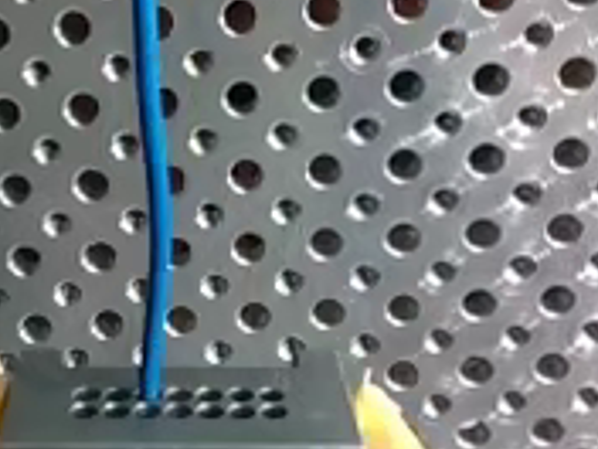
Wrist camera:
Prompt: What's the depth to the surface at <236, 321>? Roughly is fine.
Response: It's roughly 278 mm from the lens.

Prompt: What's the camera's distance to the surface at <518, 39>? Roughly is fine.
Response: Looks like 258 mm.

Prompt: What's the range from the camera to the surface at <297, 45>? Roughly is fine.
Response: Estimated at 253 mm.

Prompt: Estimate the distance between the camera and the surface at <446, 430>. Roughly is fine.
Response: Roughly 295 mm.

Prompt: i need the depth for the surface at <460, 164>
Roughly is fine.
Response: 267 mm, roughly.

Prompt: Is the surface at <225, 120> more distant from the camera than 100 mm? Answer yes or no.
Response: yes

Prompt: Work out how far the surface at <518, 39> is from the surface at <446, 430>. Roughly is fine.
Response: Straight line: 109 mm.

